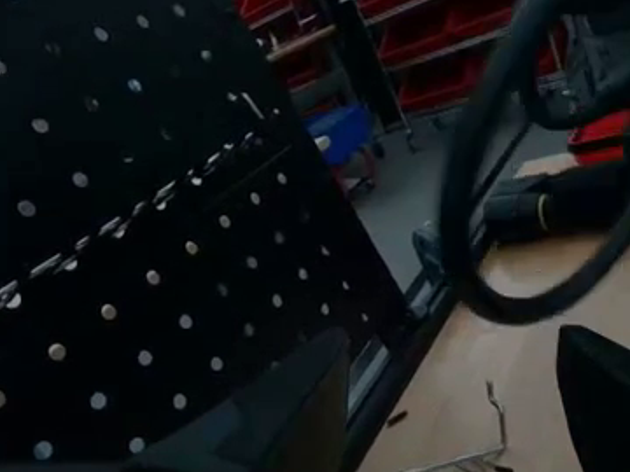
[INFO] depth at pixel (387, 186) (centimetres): 352.9
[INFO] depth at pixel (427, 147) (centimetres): 378.3
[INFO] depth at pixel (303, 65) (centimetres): 401.6
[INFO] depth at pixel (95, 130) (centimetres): 33.4
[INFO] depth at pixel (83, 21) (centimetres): 34.3
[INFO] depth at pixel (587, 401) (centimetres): 8.6
